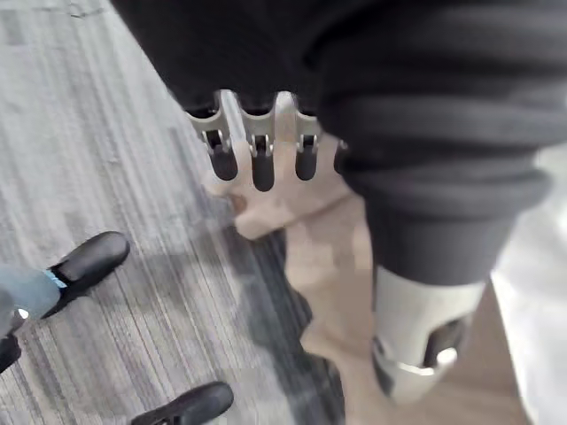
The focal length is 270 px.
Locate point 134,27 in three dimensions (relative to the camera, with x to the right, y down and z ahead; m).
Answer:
(-0.038, -0.048, 0.066)

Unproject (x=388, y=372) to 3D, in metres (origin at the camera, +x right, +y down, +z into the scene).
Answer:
(0.030, 0.046, 0.082)

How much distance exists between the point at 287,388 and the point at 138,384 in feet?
1.006

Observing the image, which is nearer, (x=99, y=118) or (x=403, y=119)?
(x=403, y=119)

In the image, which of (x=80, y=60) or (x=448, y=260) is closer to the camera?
(x=448, y=260)

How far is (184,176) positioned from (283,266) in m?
0.301

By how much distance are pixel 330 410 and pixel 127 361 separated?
1.532 feet

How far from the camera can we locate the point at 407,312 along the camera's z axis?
0.070 m

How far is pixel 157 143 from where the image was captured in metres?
0.558

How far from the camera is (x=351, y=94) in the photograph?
5.5cm

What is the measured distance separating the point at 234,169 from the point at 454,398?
0.266 metres

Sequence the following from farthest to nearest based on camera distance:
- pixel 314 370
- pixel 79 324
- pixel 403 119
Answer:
1. pixel 314 370
2. pixel 79 324
3. pixel 403 119

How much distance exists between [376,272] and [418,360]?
0.091ft

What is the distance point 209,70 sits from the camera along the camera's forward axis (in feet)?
0.244

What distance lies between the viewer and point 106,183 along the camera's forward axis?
51.9 centimetres

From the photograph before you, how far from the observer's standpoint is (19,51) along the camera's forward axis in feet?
1.591

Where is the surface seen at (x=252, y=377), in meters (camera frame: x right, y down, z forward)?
(-0.083, 0.341, 0.586)

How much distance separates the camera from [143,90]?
558mm

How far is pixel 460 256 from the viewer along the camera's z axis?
0.195 ft

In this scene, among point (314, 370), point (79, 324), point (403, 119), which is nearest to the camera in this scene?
point (403, 119)

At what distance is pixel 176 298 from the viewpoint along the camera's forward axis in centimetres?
54.8

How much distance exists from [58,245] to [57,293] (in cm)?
8.8

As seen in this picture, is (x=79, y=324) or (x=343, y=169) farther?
(x=79, y=324)
